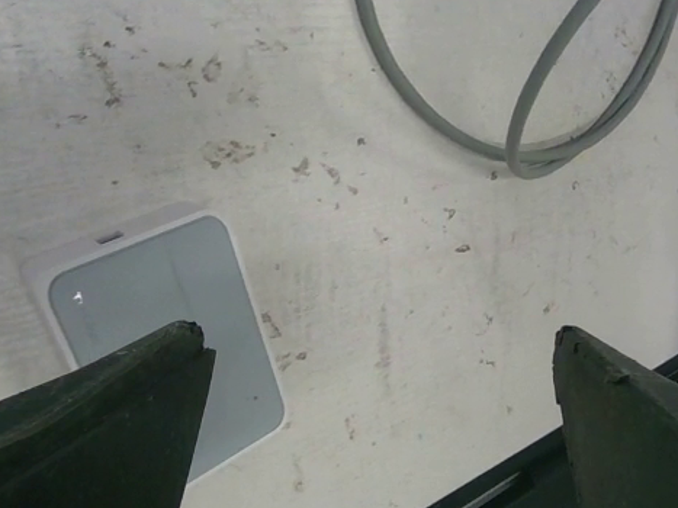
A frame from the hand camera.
[INFO] camera range to pixel (651, 34) (inches): 15.9
[INFO] more remote of pixel (127, 485) and pixel (450, 39): pixel (450, 39)
[INFO] depth gap pixel (164, 244) vs pixel (147, 473) (inches): 4.4
[INFO] direct distance pixel (450, 39)–pixel (127, 485) (inches): 10.4
[INFO] Euclidean distance pixel (51, 328) to pixel (362, 150) (inches): 5.9
[INFO] pixel (51, 328) distance from viewpoint (inches): 8.4
